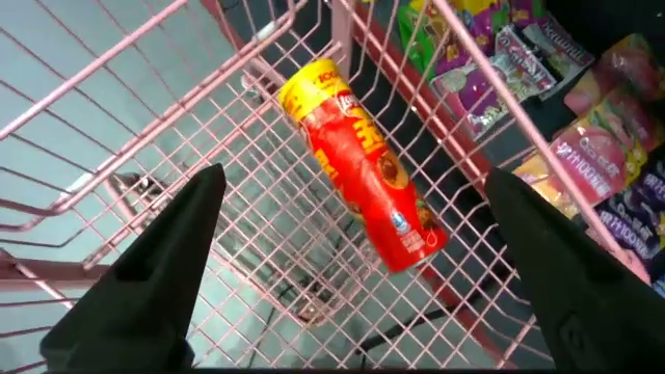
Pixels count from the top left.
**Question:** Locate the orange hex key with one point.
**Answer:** Can't see any orange hex key

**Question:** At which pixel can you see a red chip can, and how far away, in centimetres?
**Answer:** <357, 165>, 29 centimetres

